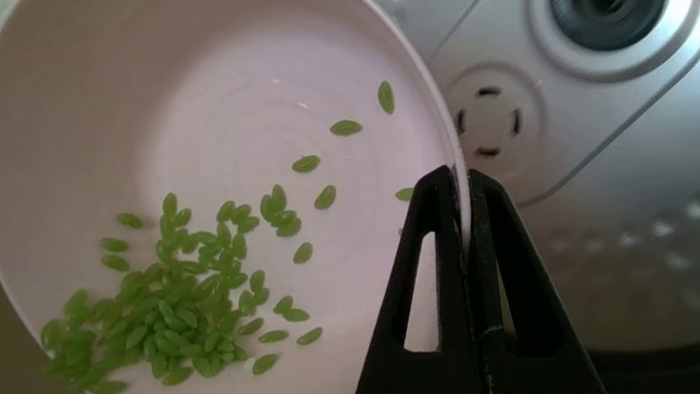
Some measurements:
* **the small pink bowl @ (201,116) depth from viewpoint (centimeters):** 18.3
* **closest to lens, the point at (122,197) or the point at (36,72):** point at (36,72)
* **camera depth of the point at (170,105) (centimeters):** 18.3
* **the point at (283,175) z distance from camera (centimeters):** 18.2
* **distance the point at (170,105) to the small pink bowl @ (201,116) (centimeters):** 1.0
